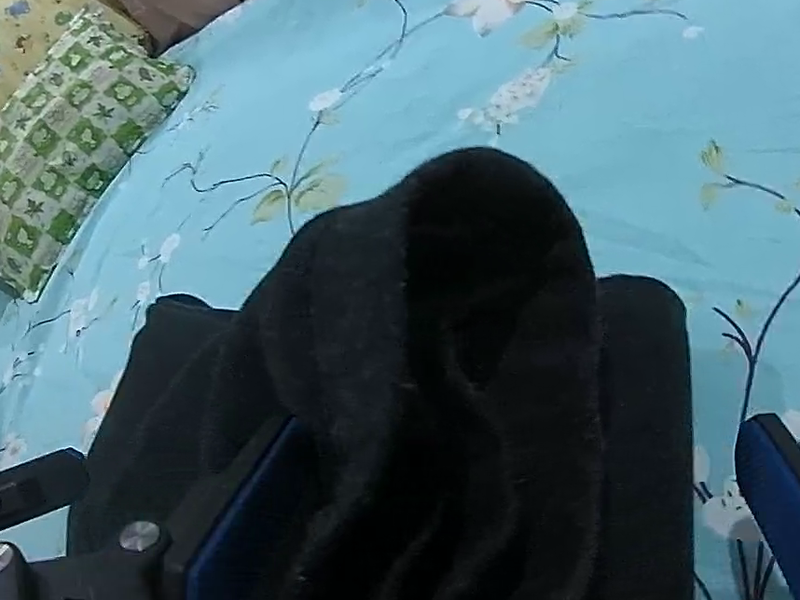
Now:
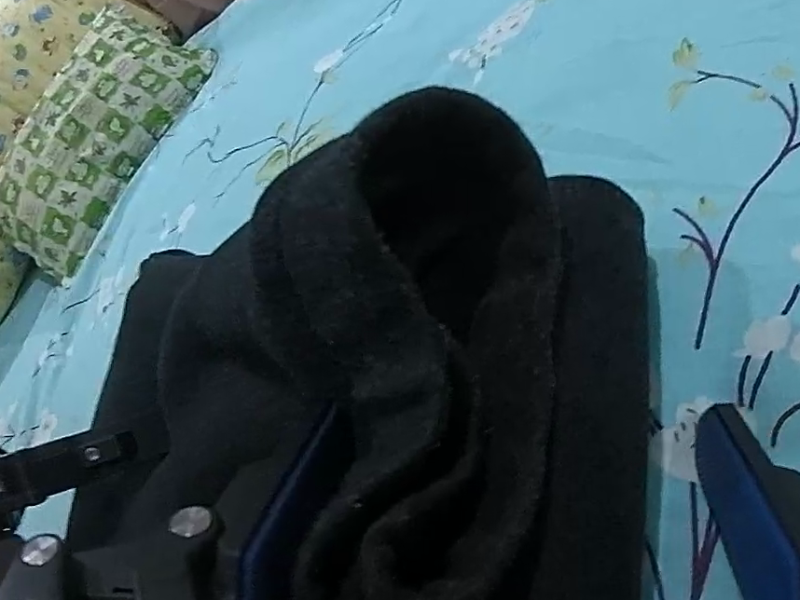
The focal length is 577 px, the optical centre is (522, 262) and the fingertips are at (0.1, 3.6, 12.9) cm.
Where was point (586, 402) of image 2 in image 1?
[640, 468]
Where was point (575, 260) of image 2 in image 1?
[623, 338]
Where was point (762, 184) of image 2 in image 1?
[790, 292]
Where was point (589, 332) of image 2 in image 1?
[640, 406]
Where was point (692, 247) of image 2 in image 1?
[732, 344]
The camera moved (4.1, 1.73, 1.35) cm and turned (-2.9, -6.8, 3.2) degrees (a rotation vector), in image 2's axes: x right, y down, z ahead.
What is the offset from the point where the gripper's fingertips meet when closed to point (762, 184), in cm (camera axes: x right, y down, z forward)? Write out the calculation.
Same point in image 1: (790, 292)
Lens distortion: too large to triangulate
Depth by eye ≈ 14.7 cm
Right of the camera ≈ 6.5 cm
Down from the camera ≈ -2.2 cm
Offset = (right, down, depth) − fingertips = (6.5, -2.2, 14.7) − (0.1, 3.6, 12.9) = (6.4, -5.8, 1.8) cm
Is that point where the fingertips would close? no
